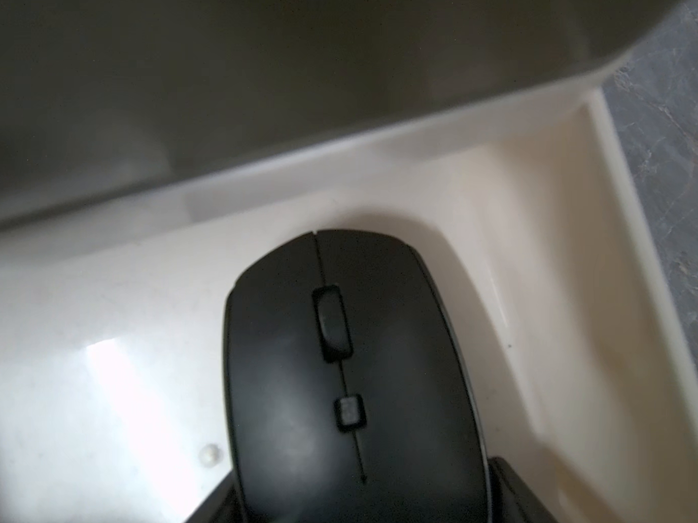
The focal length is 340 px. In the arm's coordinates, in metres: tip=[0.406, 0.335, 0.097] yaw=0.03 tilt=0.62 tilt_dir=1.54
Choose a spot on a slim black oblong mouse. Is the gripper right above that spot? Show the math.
Slim black oblong mouse: at (353, 416)
Spot straight below the gripper: (364, 485)
Error right in the image: about -0.003 m
Error up in the image: about 0.021 m
Image right, in the arm's axes = (cos(yaw), sin(yaw)) = (cos(0.03), sin(0.03)) = (1.000, 0.030)
Image up, in the arm's axes = (-sin(yaw), cos(yaw)) = (-0.030, 1.000)
Move = error right * image right + error up * image up = -0.003 * (1.000, 0.030) + 0.021 * (-0.030, 1.000) = (-0.004, 0.021) m
New position = tip + move = (0.406, 0.335) + (-0.004, 0.021) = (0.402, 0.356) m
Distance to move = sqrt((-0.004)^2 + 0.021^2) = 0.021 m
Lined up (within 0.02 m)? 0.021 >= 0.02, so no
